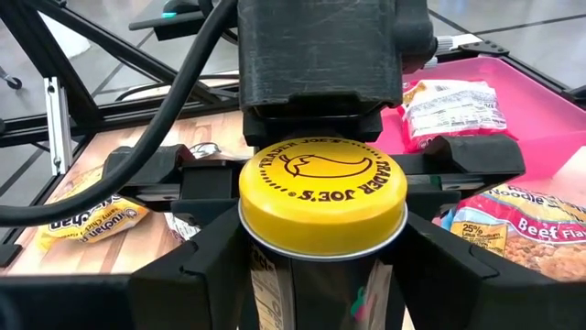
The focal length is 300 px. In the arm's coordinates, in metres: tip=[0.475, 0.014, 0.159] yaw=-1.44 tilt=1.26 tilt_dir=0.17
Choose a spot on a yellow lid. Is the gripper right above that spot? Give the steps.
Yellow lid: at (322, 202)
Going straight down, the gripper lands at: (322, 217)
Offset right in the picture ~ 0.001 m
Offset up in the picture ~ -0.022 m (measured parallel to the ground, though from here the point appears above the landing spot)
Picture right, in the arm's axes = (cos(yaw), sin(yaw)) = (cos(-1.44), sin(-1.44)) = (0.130, -0.991)
Picture up, in the arm's axes = (-sin(yaw), cos(yaw)) = (0.991, 0.130)
Move = offset right * picture right + offset up * picture up = 0.001 * (0.130, -0.991) + (-0.022) * (0.991, 0.130) = (-0.022, -0.004) m
New position = tip + move = (0.475, 0.014) + (-0.022, -0.004) = (0.453, 0.010) m
Length of the move = sqrt((-0.022)**2 + (-0.004)**2) = 0.022 m
Lined up (within 0.02 m)? 0.022 >= 0.02, so no
